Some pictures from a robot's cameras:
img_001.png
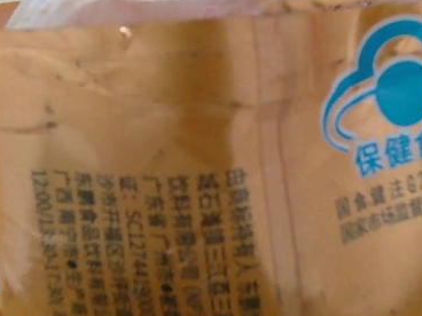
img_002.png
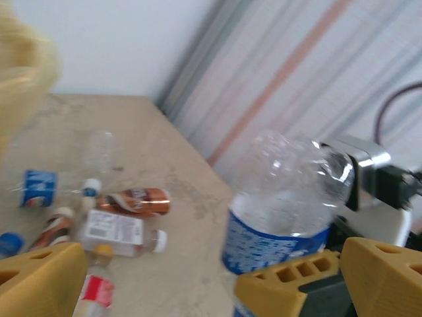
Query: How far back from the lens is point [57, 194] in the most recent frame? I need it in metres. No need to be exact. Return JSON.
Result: {"answer_m": 0.41}
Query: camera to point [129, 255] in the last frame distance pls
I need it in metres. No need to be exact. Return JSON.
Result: {"answer_m": 0.45}
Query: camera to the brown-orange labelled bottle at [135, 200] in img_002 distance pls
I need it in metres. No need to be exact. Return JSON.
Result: {"answer_m": 0.48}
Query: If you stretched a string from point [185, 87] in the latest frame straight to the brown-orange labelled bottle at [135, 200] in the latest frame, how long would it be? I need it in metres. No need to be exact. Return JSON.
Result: {"answer_m": 0.55}
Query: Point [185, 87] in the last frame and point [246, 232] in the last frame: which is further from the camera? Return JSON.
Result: {"answer": "point [185, 87] in the last frame"}
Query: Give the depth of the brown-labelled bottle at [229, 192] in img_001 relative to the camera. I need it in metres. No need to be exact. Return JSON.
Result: {"answer_m": 0.05}
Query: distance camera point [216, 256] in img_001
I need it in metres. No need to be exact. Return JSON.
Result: {"answer_m": 0.05}
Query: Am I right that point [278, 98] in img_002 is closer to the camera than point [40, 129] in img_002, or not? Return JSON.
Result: {"answer": false}
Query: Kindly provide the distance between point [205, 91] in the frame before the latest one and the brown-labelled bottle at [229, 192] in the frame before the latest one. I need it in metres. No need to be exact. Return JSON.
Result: {"answer_m": 0.01}
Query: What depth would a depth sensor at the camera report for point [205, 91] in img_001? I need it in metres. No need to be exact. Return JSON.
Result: {"answer_m": 0.04}
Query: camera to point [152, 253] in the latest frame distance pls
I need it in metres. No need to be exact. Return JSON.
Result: {"answer_m": 0.48}
